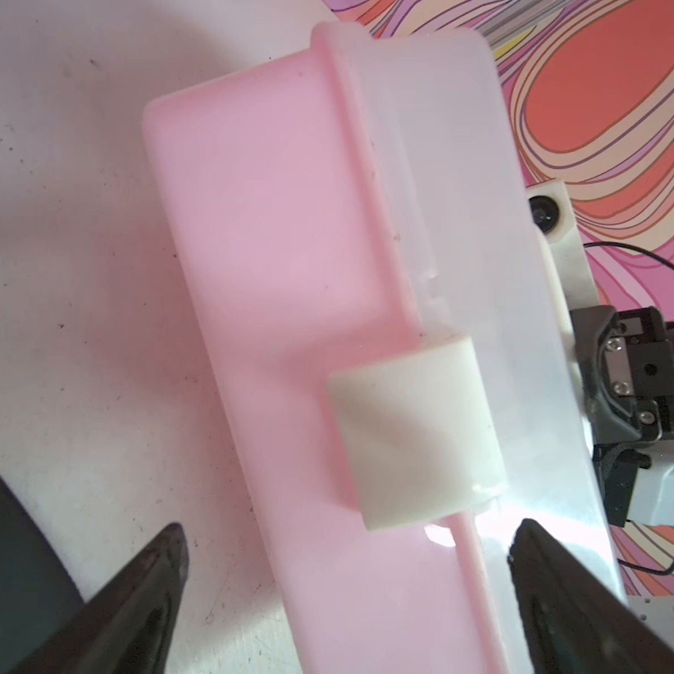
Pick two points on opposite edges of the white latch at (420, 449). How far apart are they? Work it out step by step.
True size ≈ 4.9 cm
Endpoints: (396, 356), (439, 519)
Size in the image = √((439 - 396)² + (519 - 356)²) = 169 px
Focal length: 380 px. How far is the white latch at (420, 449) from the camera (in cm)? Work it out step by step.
Depth = focal length × true size / size in the image = 380 × 4.9 / 169 = 11.0 cm
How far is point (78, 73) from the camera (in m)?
0.193
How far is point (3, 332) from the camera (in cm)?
14.7
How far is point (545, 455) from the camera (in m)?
0.136
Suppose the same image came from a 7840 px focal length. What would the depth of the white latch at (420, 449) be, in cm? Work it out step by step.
Depth = focal length × true size / size in the image = 7840 × 4.9 / 169 = 227.3 cm
